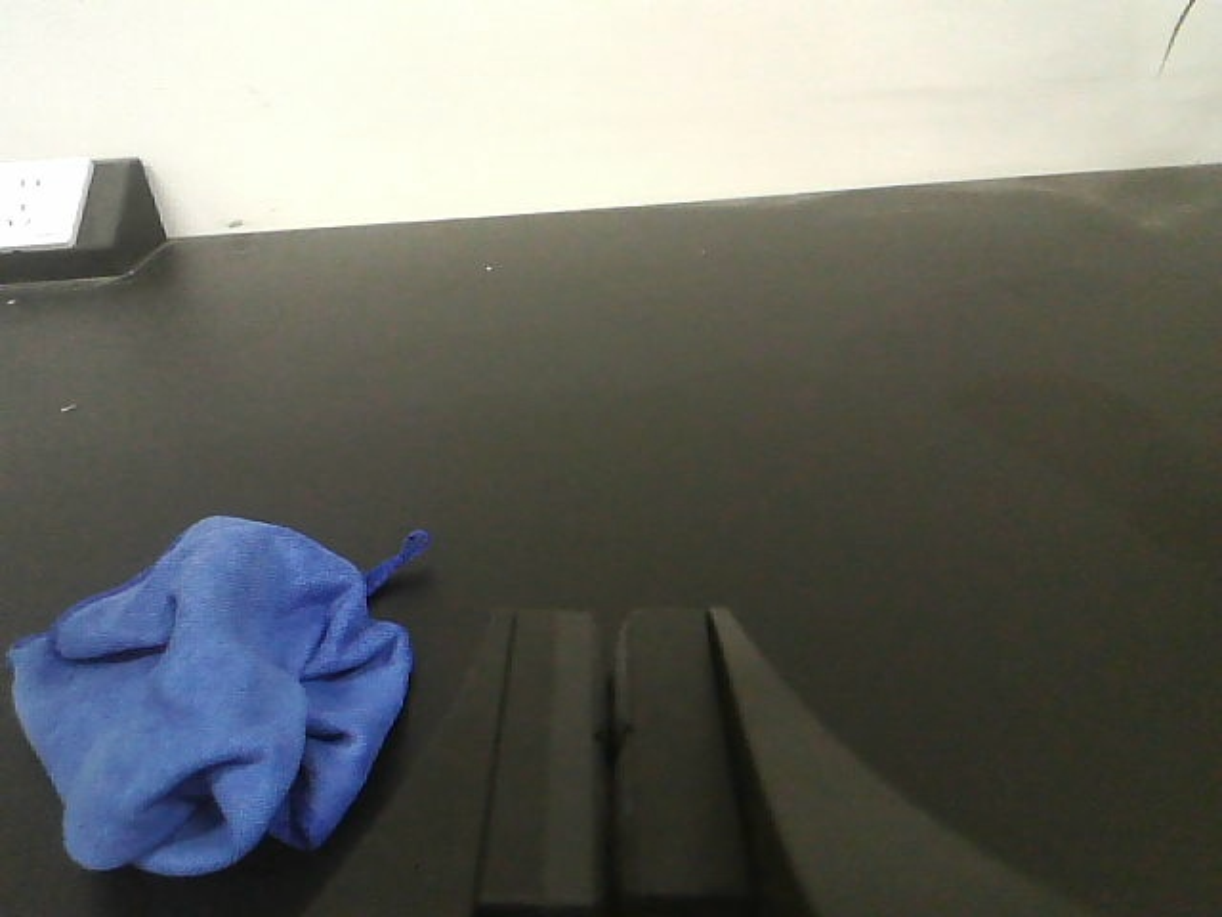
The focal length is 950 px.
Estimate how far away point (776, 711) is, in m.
0.090
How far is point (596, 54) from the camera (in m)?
0.745
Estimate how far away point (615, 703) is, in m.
0.094
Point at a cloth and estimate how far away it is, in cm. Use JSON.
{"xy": [210, 705], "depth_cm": 27.1}
